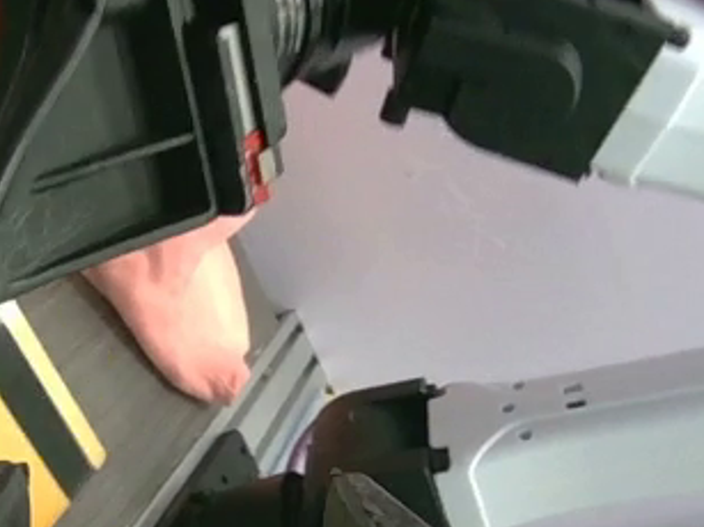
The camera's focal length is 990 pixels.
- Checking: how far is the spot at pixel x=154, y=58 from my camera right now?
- Maybe 0.262 meters.
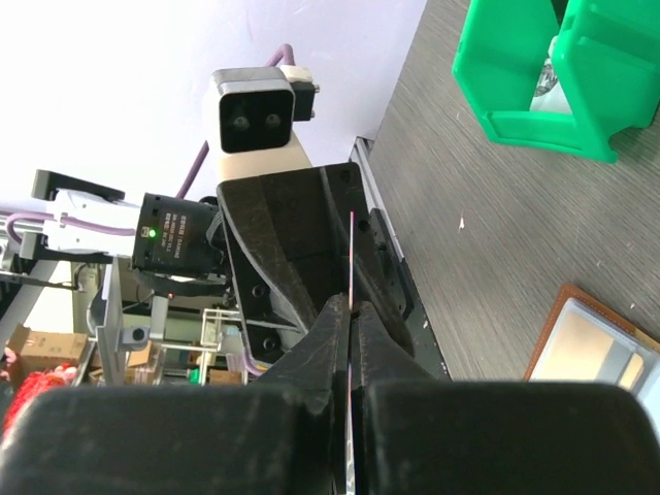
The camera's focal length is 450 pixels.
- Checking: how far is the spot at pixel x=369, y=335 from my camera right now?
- Maybe 0.105 meters.
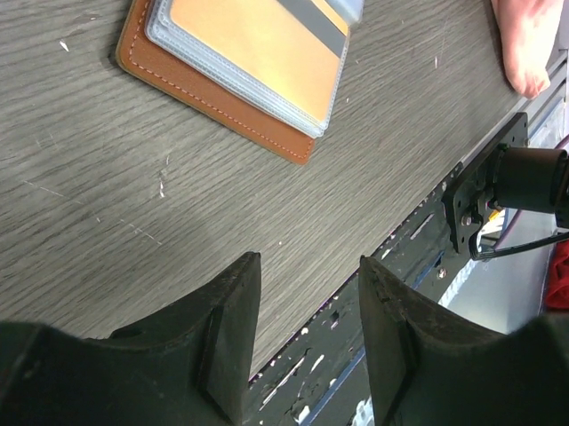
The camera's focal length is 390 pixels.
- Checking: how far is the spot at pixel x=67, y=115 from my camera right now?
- Maybe 0.131 meters.
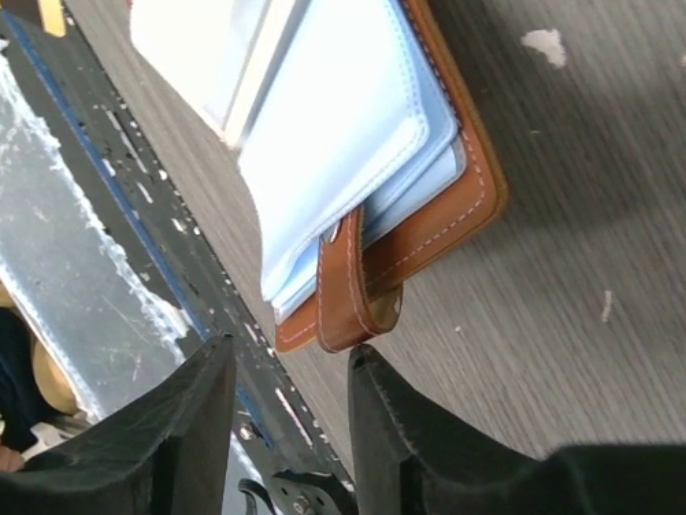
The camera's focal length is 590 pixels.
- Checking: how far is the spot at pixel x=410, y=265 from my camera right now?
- Maybe 0.131 meters.
